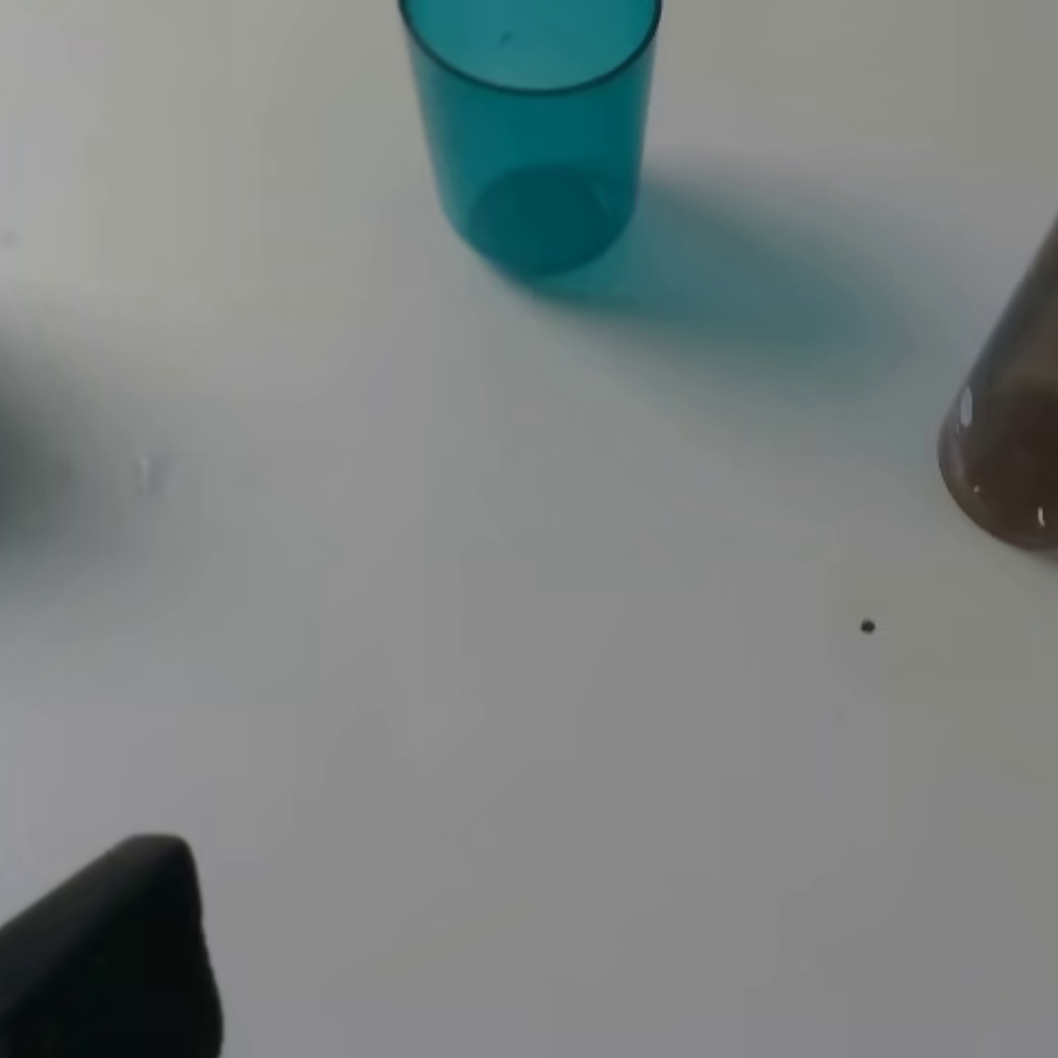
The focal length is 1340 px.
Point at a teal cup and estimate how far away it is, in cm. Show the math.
Location: (534, 122)
Edges: (428, 141), (642, 141)
Size in the image = 642 - 428 = 214 px
Actual size: about 6.3 cm
Depth = focal length * actual size / size in the image = 1340 * 6.3 / 214 = 39.4 cm
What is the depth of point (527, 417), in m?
0.425
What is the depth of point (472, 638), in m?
0.394
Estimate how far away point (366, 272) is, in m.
0.438
